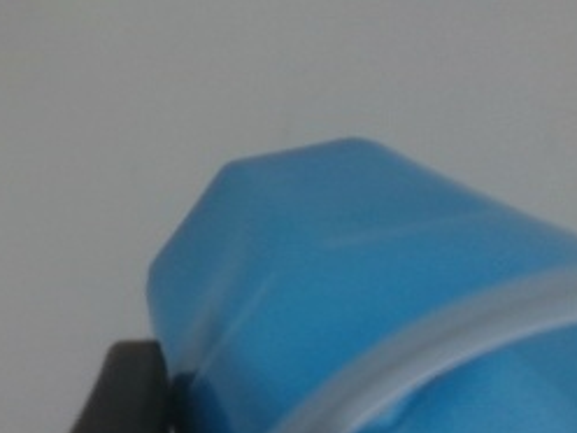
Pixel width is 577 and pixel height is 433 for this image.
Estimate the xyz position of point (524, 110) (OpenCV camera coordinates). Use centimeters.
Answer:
(4.8, -2.2, 22.5)

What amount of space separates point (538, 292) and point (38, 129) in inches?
3.85

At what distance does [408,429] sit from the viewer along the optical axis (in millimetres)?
161

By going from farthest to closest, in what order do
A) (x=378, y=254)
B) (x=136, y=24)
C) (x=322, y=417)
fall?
1. (x=136, y=24)
2. (x=378, y=254)
3. (x=322, y=417)

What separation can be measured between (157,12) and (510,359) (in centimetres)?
9.2

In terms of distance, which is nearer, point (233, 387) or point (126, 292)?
point (233, 387)

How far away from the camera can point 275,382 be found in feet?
0.35

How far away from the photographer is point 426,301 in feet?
0.58

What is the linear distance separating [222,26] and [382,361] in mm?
78

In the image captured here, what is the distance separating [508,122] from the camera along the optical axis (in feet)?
0.74

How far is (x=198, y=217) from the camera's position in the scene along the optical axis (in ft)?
0.68

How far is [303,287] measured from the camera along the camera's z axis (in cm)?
17.0

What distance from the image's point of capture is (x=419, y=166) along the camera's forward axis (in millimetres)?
221

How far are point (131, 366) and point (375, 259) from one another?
0.08 metres

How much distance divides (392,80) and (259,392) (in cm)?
12.4

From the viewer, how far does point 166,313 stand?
0.20 meters

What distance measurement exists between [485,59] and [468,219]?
0.109ft

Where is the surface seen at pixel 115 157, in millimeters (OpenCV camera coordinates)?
(-34, -12, 207)

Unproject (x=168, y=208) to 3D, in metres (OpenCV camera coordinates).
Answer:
(-0.024, -0.002, 0.210)

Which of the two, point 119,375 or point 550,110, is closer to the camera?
point 119,375

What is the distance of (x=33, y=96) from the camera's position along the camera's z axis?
7.95 inches

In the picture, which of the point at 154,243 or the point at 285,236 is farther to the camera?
the point at 154,243

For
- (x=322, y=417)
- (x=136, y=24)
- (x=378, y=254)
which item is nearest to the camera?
(x=322, y=417)
